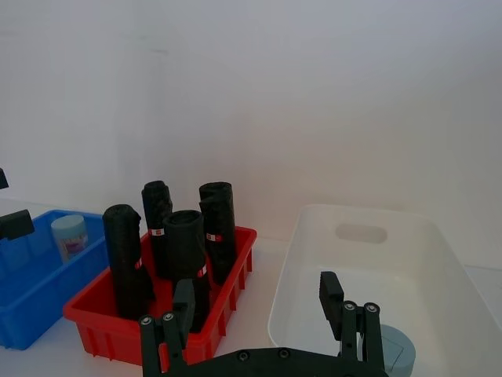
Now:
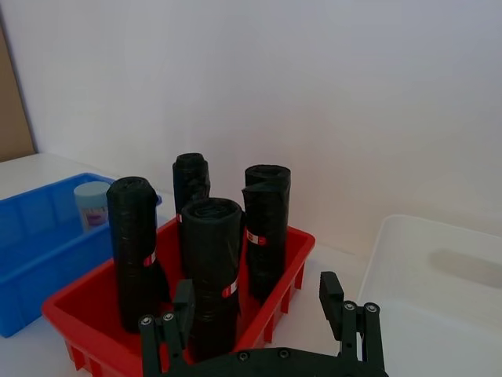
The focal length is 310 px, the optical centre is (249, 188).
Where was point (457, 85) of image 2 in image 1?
[333, 113]
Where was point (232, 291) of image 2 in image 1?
[204, 273]
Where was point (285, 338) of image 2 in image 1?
[245, 308]
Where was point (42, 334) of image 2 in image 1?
[54, 340]
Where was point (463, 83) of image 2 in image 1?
[337, 111]
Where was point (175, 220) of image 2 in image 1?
[147, 234]
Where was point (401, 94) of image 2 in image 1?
[300, 121]
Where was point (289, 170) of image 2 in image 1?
[230, 184]
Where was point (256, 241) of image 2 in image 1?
[213, 239]
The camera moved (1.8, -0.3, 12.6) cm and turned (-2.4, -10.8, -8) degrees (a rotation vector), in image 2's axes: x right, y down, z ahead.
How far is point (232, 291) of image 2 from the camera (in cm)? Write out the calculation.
In image 1: (204, 273)
Lens distortion: small
With the camera's turn undone = (204, 273) rotated by (2.4, 10.8, 8) degrees = (253, 255)
Parallax in y = 255 − 291 = -36 px
Pixels from centre = 255 − 188 = 67 px
Depth = (focal length × move down − pixels from centre × move ahead) ÷ parallax = (310 × (-0.3) − 67 × 12.6) ÷ (-36) = (-93 − 844.2) ÷ (-36) = -937.2 ÷ (-36) = 26.0 cm
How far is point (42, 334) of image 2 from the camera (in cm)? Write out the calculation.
In image 1: (54, 340)
Lens distortion: small
With the camera's turn undone = (54, 340) rotated by (2.4, 10.8, 8) degrees = (114, 289)
Parallax in x = 114 − 42 = 72 px
Pixels from centre = 114 − 249 = -135 px
Depth = (focal length × move right − pixels from centre × move ahead) ÷ parallax = (310 × 1.8 − (-135) × 12.6) ÷ 72 = (558 − (-1701)) ÷ 72 = 2259 ÷ 72 = 31.4 cm
